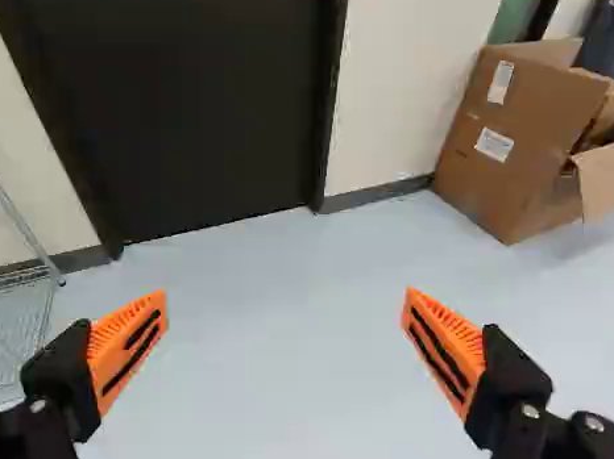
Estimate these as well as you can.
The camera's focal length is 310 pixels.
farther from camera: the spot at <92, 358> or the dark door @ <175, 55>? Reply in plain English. Comparing the spot at <92, 358> with the dark door @ <175, 55>, the object at greater depth is the dark door @ <175, 55>.
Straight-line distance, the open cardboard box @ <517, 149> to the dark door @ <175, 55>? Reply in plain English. Measured point to point, the open cardboard box @ <517, 149> and the dark door @ <175, 55> are 129.1cm apart.
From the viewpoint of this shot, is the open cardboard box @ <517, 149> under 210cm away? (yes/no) yes
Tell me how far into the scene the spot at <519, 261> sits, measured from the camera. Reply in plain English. The depth of the spot at <519, 261> is 135.8cm.
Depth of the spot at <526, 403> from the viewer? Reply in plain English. Along the camera's viewing axis, the spot at <526, 403> is 11.8cm out.
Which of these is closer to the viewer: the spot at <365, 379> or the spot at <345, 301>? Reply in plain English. In the comparison between the spot at <365, 379> and the spot at <345, 301>, the closer to the camera is the spot at <365, 379>.
